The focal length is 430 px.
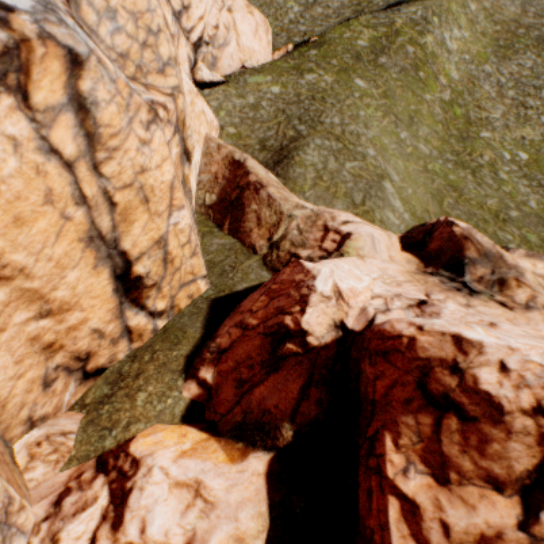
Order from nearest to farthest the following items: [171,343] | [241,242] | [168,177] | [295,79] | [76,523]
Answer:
[76,523] → [168,177] → [171,343] → [241,242] → [295,79]

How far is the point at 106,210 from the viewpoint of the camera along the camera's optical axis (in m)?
13.4

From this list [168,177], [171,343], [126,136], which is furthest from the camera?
[171,343]

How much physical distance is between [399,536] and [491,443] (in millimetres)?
3310

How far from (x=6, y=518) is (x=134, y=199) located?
378 inches

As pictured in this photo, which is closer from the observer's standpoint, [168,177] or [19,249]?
[19,249]

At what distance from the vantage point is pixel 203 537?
11.7 metres

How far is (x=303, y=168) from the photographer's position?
1038 inches

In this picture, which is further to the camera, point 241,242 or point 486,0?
point 486,0

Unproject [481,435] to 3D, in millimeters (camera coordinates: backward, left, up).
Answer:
(-11074, -5422, -4245)

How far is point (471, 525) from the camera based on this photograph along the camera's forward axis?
10.1 m

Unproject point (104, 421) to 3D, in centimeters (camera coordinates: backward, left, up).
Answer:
(-1480, 577, -519)

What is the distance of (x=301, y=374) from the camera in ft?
47.4

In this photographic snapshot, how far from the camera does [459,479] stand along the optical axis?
10977mm

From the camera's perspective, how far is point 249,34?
37281 millimetres

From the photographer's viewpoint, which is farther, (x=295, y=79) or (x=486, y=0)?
(x=486, y=0)

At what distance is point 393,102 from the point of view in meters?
34.6

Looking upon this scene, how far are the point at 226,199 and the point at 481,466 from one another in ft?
59.7

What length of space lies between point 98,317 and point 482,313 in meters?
14.8

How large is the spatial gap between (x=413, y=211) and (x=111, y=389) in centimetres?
1980

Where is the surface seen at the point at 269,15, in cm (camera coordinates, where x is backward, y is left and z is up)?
(-5531, 24, 3199)

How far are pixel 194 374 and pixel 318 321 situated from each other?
5.17 meters

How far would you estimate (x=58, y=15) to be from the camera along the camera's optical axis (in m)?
10.9
